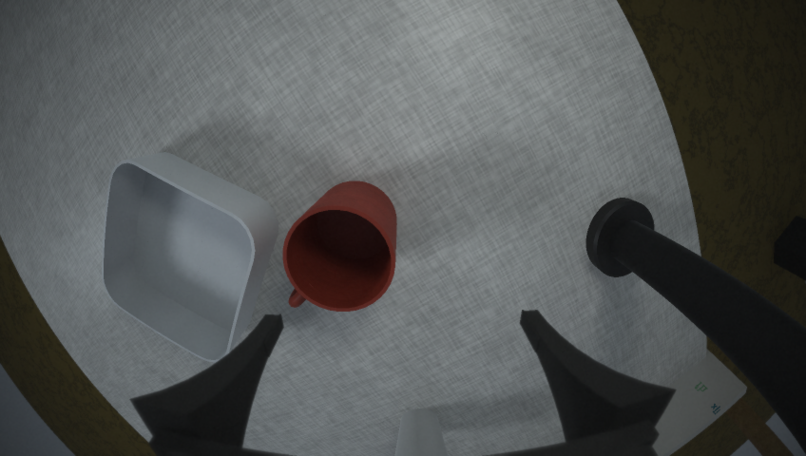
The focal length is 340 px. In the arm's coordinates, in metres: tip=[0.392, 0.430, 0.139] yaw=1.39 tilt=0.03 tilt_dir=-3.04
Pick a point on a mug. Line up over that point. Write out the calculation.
Mug: at (342, 249)
Going straight down, the gripper lands at: (401, 194)
Error right in the picture ≈ -0.059 m
Error up in the picture ≈ -0.054 m
Picture right, in the arm's axes = (cos(yaw), sin(yaw)) = (cos(1.39), sin(1.39)) = (0.180, 0.984)
Picture up, in the arm's axes = (-sin(yaw), cos(yaw)) = (-0.984, 0.180)
Move = error right × picture right + error up × picture up = -0.059 × (0.180, 0.984) + (-0.054) × (-0.984, 0.180) = (0.043, -0.068) m
Goal = tip + move = (0.392, 0.430) + (0.043, -0.068) = (0.435, 0.362) m
Length of the move = √(0.043² + (-0.068)²) = 0.080 m
Lined up already (within 0.02 m)? 0.080 ≥ 0.02, so no
